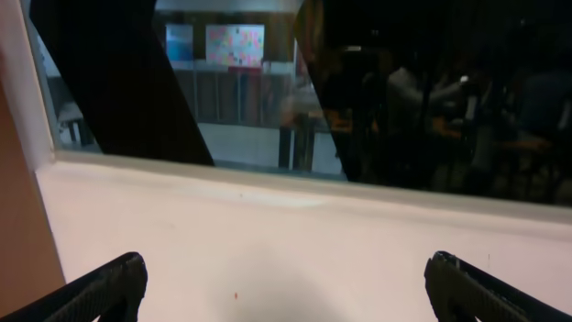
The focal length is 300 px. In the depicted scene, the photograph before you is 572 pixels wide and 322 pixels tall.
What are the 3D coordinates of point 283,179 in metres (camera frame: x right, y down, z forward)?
(-0.003, 0.027, 0.446)

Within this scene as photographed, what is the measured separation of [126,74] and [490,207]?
0.569 metres

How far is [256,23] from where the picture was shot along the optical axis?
0.411m

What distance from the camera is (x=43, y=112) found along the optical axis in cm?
48.2

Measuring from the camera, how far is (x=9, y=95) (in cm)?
44.3

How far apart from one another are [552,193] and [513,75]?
0.561 ft

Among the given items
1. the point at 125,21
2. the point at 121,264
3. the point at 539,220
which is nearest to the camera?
the point at 121,264

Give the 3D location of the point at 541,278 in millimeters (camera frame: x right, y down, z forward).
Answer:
(338, 156, 387)

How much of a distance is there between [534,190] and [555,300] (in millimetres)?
149

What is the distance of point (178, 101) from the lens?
0.475m

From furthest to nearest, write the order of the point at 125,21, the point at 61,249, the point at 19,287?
the point at 61,249
the point at 19,287
the point at 125,21

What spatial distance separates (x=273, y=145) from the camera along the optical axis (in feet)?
1.518

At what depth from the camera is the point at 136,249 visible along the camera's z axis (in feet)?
1.707

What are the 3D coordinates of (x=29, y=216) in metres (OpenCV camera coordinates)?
(-0.424, 0.091, 0.489)

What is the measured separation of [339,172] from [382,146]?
73 mm

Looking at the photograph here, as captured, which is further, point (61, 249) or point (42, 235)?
point (61, 249)

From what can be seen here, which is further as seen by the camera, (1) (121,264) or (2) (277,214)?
(2) (277,214)

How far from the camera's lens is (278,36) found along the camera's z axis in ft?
1.347

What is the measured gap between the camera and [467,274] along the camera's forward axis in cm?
7.6

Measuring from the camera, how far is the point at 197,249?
493 mm

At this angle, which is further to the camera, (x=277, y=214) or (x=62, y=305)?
(x=277, y=214)

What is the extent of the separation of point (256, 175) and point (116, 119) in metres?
0.268

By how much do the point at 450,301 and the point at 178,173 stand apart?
434 millimetres
